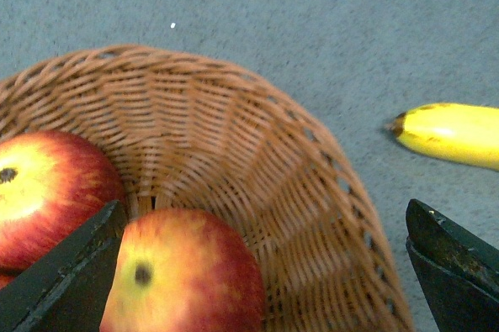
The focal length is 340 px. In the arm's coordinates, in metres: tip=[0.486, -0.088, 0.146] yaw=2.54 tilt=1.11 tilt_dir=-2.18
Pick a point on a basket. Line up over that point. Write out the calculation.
Basket: at (194, 130)
Where the gripper would land: (243, 254)
Error right in the picture ~ -0.030 m
Error up in the picture ~ 0.084 m
Picture right, in the arm's axes = (cos(yaw), sin(yaw)) = (cos(2.54), sin(2.54)) = (-0.824, 0.566)
Picture up, in the arm's axes = (-sin(yaw), cos(yaw)) = (-0.566, -0.824)
Move = error right * picture right + error up * picture up = -0.030 * (-0.824, 0.566) + 0.084 * (-0.566, -0.824) = (-0.023, -0.086) m
Goal = tip + move = (0.486, -0.088) + (-0.023, -0.086) = (0.463, -0.174) m
Distance to move = sqrt((-0.023)**2 + (-0.086)**2) = 0.089 m
Lined up to begin with (within 0.02 m)? 0.089 >= 0.02, so no
